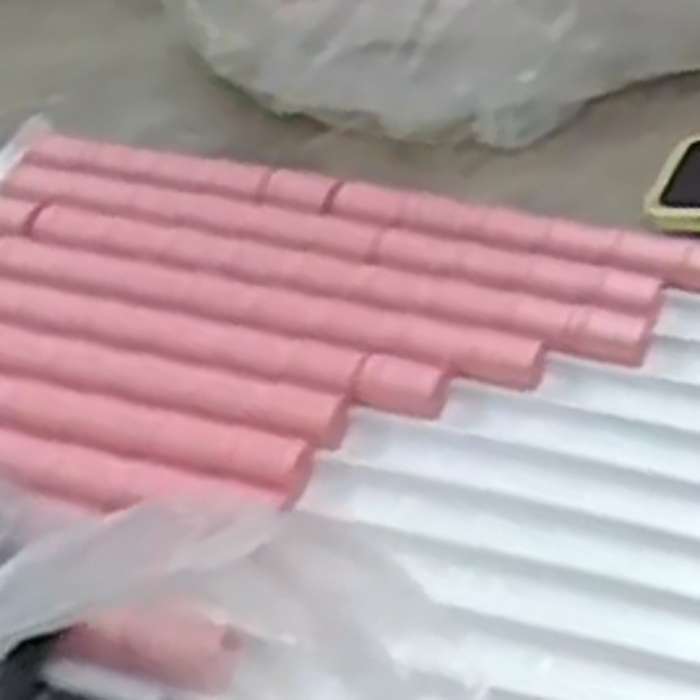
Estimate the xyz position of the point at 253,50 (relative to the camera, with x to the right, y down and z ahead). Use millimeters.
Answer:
(-53, -165, 851)

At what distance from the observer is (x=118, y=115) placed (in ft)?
3.079

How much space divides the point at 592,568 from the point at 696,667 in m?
0.057

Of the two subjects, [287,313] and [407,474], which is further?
[287,313]

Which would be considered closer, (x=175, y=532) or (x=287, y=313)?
(x=175, y=532)

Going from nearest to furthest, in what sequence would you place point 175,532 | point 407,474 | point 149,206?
point 175,532 < point 407,474 < point 149,206

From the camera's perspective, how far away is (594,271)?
704mm

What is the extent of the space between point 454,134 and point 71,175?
202 millimetres

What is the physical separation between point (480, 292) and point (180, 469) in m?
0.163

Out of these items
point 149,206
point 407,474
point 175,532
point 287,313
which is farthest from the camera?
point 149,206

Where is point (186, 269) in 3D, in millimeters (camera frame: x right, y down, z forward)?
(-76, -38, 734)

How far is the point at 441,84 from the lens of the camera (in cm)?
82.1

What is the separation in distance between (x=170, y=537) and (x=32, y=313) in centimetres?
29.2

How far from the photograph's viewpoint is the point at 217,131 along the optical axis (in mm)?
901

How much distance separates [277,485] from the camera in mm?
623

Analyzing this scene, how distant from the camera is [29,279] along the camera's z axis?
736 mm

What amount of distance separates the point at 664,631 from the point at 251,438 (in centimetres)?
18.7

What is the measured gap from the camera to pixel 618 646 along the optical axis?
55.3 cm

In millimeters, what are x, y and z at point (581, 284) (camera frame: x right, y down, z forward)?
(106, -29, 699)

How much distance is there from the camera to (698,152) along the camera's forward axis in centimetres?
81.0

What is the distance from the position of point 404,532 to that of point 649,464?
0.105m

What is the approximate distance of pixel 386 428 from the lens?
2.132 feet

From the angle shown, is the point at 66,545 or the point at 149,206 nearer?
the point at 66,545
